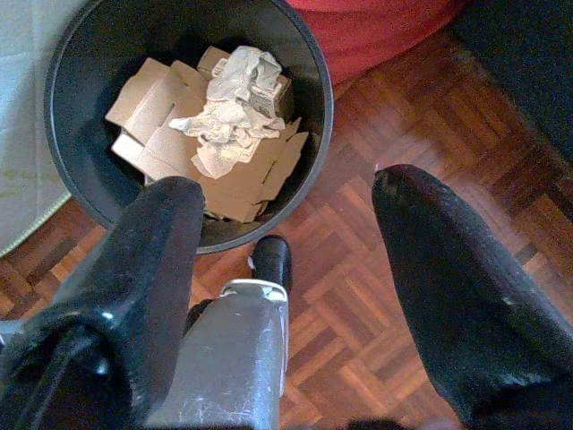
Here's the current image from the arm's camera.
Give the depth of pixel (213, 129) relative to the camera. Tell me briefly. The z-distance from the camera to pixel (213, 129) is 48.5 centimetres.
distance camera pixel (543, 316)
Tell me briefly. Pixel (543, 316) is at a depth of 5.4 centimetres.
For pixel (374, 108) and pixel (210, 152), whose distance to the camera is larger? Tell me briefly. Comparing pixel (210, 152) and pixel (374, 108), the more distant object is pixel (374, 108).
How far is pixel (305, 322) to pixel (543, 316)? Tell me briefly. Pixel (305, 322) and pixel (543, 316) are 62.4 centimetres apart.
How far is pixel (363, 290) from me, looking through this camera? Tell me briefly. Along the camera's viewing axis, pixel (363, 290) is 63.9 centimetres out.
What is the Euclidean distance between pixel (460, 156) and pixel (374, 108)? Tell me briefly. Straight-line distance, pixel (460, 156) to pixel (374, 108): 17.3 centimetres.
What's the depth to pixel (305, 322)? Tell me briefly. From the lens, pixel (305, 322) is about 65.0 centimetres away.
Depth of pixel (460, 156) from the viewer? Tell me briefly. The depth of pixel (460, 156) is 62.8 centimetres.
